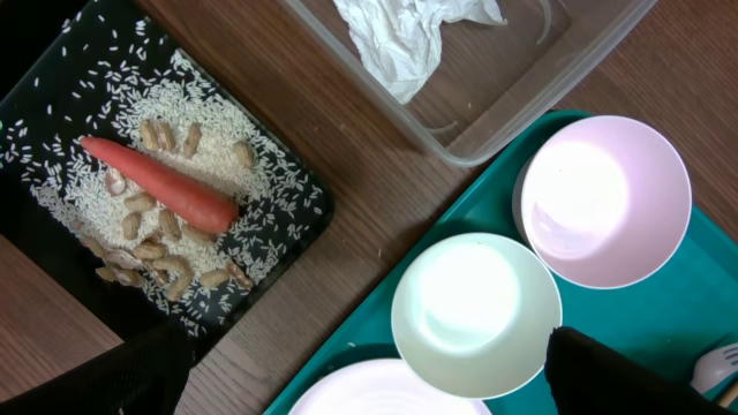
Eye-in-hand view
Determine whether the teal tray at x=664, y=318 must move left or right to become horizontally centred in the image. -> left
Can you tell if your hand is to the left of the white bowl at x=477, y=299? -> yes
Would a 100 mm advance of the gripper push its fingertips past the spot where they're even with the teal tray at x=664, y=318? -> no
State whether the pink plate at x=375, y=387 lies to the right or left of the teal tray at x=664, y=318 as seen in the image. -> left
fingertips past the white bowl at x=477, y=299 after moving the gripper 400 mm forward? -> yes
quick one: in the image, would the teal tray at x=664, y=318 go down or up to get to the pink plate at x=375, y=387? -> down
